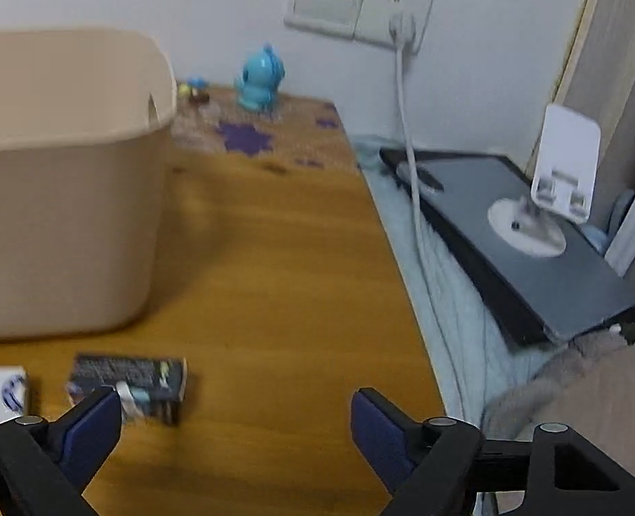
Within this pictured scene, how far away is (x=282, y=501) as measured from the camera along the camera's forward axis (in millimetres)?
192

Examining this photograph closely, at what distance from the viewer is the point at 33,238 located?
7.03 inches

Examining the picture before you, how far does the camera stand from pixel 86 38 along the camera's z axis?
29.6 cm

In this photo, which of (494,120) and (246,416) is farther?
(494,120)

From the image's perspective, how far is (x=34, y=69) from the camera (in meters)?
0.293

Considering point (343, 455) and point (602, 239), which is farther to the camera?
point (602, 239)

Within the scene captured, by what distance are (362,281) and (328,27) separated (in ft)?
1.157

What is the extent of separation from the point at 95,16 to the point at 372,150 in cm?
36.2

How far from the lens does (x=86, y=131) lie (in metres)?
0.329

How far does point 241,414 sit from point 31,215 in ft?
0.414

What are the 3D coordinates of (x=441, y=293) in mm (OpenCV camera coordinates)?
(111, 31, 445)

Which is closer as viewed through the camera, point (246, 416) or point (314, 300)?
point (246, 416)

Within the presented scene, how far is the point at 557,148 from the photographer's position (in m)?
0.442

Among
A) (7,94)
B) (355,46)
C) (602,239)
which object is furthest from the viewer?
(602,239)

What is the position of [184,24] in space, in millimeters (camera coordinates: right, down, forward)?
(-142, -266, 520)

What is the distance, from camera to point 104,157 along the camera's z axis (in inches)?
6.70

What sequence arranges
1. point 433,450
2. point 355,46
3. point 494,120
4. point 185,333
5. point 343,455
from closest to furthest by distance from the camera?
point 433,450 → point 343,455 → point 185,333 → point 355,46 → point 494,120

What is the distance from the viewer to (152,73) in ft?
0.912

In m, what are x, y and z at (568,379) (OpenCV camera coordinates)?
(0.212, 0.096, 0.379)

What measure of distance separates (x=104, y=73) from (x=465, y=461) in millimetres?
328

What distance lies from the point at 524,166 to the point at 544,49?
175 millimetres

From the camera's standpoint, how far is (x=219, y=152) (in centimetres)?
42.1

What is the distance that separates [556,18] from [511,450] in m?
0.648
